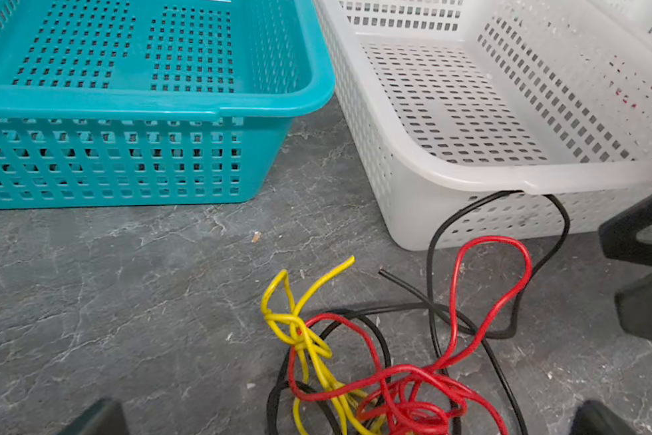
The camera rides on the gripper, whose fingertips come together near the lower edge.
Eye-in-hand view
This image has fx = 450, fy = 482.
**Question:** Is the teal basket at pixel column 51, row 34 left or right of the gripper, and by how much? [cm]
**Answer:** left by 25.7 cm

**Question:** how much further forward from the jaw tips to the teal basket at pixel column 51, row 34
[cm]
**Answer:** ~34.7 cm

